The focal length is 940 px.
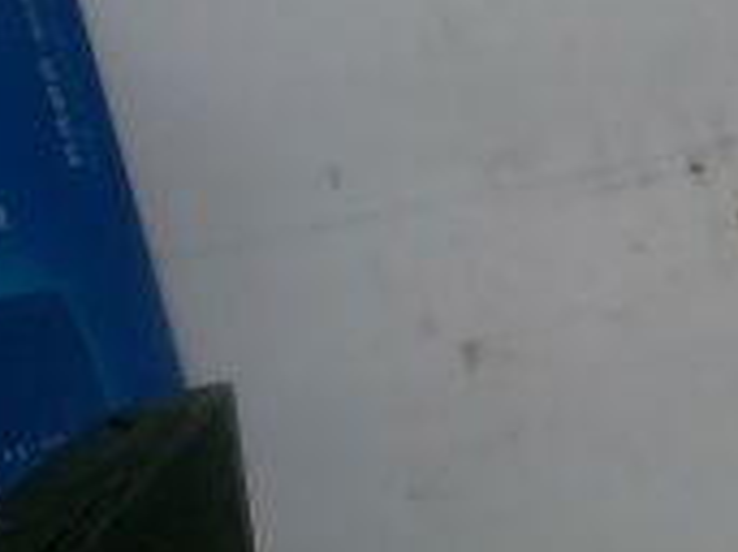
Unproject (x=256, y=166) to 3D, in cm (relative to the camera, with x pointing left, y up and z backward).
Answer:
(2.8, 2.8, -26.3)

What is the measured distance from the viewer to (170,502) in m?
0.083

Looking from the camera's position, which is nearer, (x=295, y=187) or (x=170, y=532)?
(x=170, y=532)

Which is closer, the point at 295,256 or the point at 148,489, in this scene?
the point at 148,489

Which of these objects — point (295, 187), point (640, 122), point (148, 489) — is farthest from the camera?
point (295, 187)

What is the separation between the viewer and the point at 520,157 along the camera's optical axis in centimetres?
24.6

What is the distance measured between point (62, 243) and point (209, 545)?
15.5cm

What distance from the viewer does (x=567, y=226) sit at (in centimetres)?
24.3

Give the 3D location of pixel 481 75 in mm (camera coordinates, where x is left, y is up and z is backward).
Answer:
(-30, 52, -247)

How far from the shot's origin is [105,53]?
0.890ft

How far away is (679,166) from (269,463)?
0.137 metres

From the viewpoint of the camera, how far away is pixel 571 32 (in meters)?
0.241

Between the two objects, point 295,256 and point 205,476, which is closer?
point 205,476

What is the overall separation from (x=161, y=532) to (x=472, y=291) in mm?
176

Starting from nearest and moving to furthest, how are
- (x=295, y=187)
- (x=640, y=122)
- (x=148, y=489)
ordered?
(x=148, y=489) → (x=640, y=122) → (x=295, y=187)

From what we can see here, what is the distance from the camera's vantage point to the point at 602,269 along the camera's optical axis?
24.2 centimetres

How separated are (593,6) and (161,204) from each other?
0.125 m

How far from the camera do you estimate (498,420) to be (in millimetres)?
250

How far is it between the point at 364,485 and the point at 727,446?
10.0 centimetres

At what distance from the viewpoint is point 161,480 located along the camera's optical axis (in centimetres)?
8.1

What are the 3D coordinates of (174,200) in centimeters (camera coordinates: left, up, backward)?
(5.0, 1.9, -26.9)

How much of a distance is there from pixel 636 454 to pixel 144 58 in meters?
0.167

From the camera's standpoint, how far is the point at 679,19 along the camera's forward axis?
23.4cm
